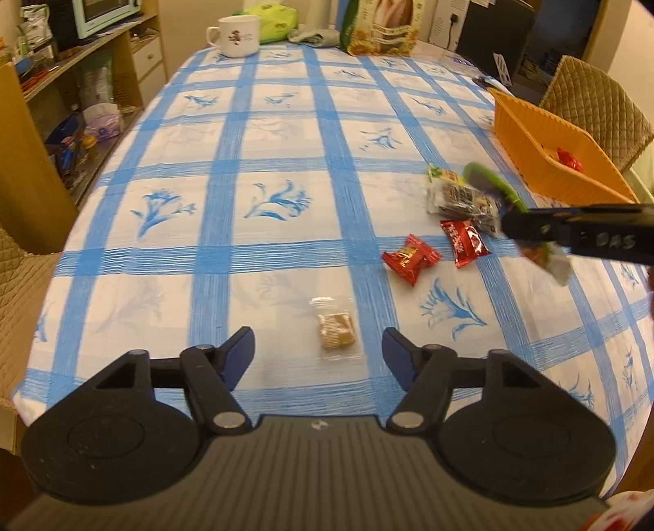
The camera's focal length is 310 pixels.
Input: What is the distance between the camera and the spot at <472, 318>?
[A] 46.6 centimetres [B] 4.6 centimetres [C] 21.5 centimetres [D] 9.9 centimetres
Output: [C]
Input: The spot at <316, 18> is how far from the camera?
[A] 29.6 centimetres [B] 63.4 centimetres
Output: [B]
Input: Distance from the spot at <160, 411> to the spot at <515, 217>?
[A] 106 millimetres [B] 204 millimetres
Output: [B]
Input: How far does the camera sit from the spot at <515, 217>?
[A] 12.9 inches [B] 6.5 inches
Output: [B]
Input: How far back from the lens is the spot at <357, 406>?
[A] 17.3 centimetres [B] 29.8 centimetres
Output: [A]
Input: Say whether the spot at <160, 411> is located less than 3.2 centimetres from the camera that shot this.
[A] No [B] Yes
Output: [A]
